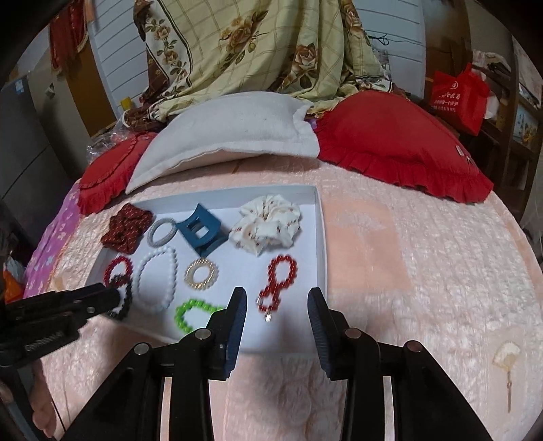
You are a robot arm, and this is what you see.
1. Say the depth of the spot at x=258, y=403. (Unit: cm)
14.5 centimetres
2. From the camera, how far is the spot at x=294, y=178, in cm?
33.1 centimetres
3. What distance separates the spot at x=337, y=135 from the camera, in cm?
35.3 centimetres
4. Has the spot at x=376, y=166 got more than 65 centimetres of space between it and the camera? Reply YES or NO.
NO
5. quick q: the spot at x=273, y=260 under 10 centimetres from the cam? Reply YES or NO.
NO
